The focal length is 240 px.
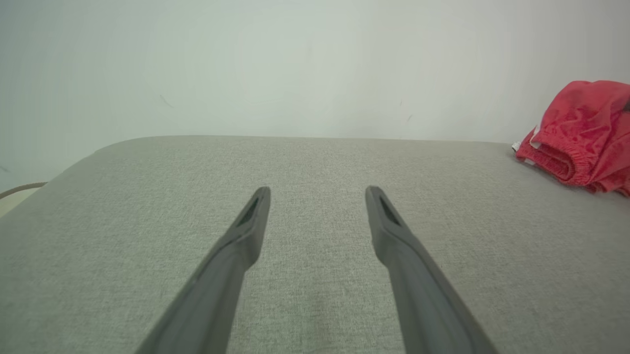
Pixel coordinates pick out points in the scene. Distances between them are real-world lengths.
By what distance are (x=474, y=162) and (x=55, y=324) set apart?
1.550 ft

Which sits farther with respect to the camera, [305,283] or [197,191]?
[197,191]

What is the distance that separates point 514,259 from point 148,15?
0.65 meters

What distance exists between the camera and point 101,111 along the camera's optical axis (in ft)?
1.66

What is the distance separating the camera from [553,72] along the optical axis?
0.56 m

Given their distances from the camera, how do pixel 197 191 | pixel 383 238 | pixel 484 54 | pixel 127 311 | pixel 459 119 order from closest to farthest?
pixel 383 238
pixel 127 311
pixel 197 191
pixel 484 54
pixel 459 119

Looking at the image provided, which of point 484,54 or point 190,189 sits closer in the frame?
point 190,189

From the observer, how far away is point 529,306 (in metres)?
0.17

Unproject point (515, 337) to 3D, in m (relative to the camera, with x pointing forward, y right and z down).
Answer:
(0.150, 0.135, 0.111)

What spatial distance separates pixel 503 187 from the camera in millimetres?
294

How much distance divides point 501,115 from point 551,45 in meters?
0.19

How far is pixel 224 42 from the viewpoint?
470 millimetres

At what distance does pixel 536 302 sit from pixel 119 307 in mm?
297

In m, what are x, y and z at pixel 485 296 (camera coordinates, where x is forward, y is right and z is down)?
(0.172, 0.129, 0.094)

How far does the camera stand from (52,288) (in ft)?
0.53

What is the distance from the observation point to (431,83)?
0.55 m

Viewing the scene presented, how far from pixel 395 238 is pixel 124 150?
42.2 centimetres

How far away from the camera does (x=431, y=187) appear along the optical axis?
0.921ft

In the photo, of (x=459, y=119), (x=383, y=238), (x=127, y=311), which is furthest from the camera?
(x=459, y=119)

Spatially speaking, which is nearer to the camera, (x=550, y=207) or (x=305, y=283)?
(x=305, y=283)

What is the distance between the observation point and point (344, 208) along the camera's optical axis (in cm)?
23.9

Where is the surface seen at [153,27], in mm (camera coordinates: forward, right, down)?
(445, -303, -273)

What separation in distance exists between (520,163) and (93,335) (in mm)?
526
